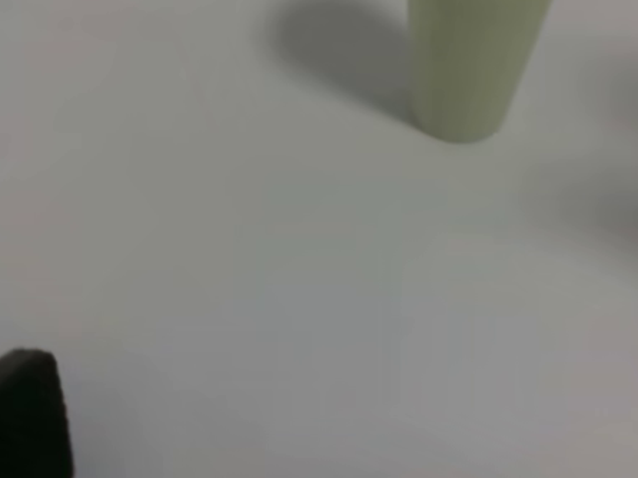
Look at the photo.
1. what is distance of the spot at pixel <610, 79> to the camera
17.1 inches
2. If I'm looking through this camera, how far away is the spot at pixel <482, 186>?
15.5 inches
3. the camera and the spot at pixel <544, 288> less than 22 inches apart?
yes
